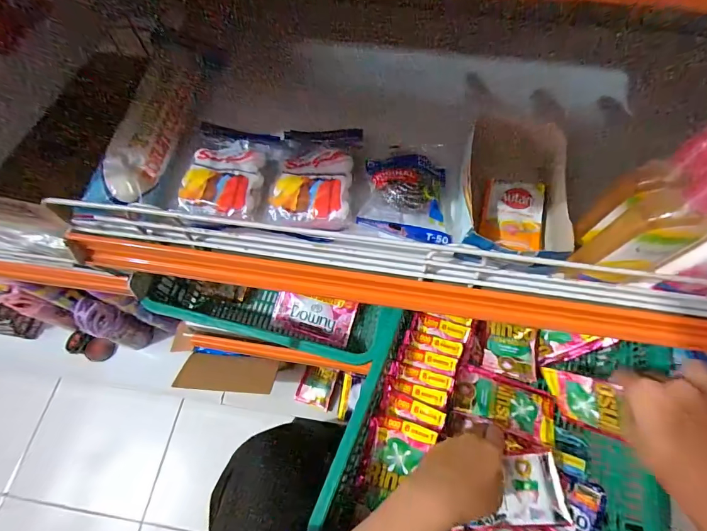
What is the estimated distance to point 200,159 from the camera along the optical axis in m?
0.311

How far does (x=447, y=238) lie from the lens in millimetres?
294

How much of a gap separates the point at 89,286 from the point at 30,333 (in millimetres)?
389

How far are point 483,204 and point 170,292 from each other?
407mm

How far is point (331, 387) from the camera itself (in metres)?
0.728

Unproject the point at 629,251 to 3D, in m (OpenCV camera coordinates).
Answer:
(0.177, -0.009, 0.235)

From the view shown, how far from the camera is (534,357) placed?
0.454 meters

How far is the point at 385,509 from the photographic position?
0.309m

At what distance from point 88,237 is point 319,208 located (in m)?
0.206

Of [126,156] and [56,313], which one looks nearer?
[126,156]

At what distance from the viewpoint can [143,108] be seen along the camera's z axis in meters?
0.320

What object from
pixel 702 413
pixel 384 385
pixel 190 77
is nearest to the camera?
pixel 702 413

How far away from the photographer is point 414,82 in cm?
38.0

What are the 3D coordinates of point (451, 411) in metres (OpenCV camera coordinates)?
(0.123, 0.183, 0.459)

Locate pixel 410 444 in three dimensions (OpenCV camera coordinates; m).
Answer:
(0.063, 0.197, 0.402)

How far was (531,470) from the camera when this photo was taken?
0.395 meters

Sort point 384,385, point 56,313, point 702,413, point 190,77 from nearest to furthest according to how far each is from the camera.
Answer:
point 702,413
point 190,77
point 384,385
point 56,313

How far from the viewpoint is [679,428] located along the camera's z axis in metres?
0.264

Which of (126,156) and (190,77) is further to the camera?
(190,77)

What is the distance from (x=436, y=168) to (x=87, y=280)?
1.703ft

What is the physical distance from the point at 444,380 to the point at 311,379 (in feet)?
1.245

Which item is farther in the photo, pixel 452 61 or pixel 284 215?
pixel 452 61

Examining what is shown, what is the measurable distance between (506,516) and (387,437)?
0.469ft
